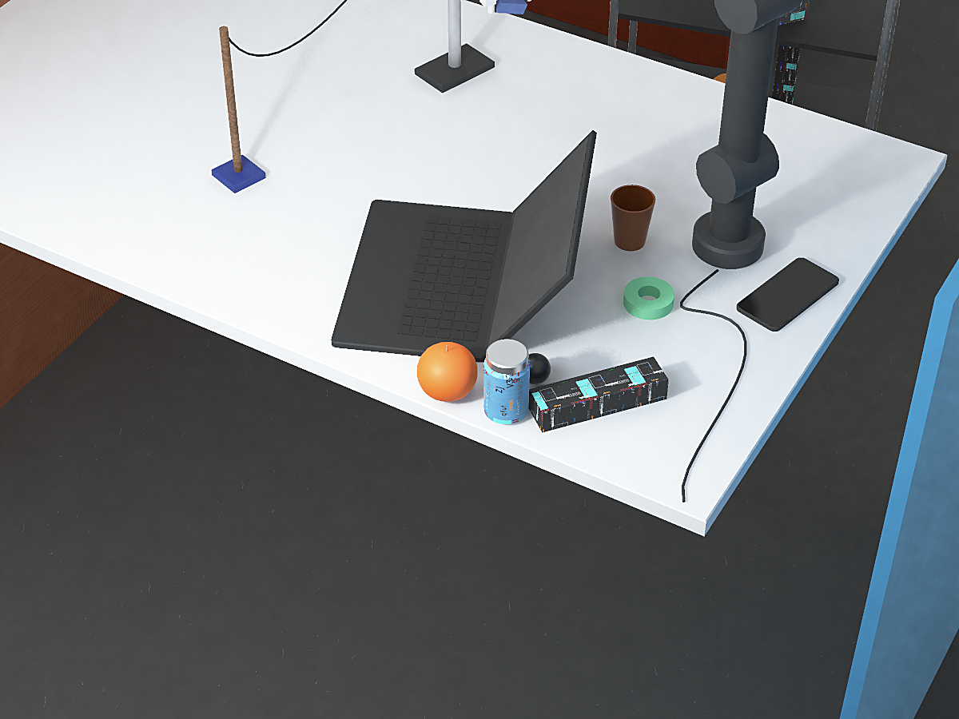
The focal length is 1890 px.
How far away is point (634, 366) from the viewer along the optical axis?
2.55m

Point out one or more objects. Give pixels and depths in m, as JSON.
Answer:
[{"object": "ball", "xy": [539, 368], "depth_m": 2.549}, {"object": "box", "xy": [598, 394], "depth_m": 2.511}]

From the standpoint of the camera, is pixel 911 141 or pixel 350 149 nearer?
pixel 350 149

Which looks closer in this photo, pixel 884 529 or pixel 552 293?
pixel 884 529

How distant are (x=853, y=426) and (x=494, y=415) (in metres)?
1.34

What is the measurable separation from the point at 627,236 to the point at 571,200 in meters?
0.17

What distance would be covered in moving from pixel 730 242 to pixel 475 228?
0.38m

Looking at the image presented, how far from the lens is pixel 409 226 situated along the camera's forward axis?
2.81 metres

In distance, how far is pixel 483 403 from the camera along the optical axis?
252.5 cm

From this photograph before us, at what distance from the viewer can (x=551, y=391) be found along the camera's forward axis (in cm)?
251.5

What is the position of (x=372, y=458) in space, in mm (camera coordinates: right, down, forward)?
(-204, 188, 3578)

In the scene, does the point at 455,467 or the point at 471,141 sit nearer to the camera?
the point at 471,141

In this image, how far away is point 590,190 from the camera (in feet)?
9.48

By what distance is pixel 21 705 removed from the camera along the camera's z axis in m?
3.16

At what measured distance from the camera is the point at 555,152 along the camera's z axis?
2.96m

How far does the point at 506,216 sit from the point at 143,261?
1.769 feet

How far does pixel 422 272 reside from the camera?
2729 millimetres

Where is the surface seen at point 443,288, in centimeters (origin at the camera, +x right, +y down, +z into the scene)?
(-5.1, -10.1, 270.3)
